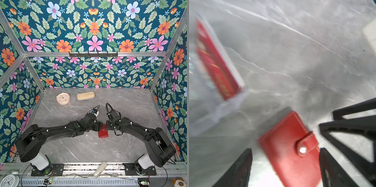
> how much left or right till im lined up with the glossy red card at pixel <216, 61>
7.9 cm left
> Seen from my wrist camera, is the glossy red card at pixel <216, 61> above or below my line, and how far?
6.6 cm up
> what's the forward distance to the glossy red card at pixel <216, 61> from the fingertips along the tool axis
6.0 cm
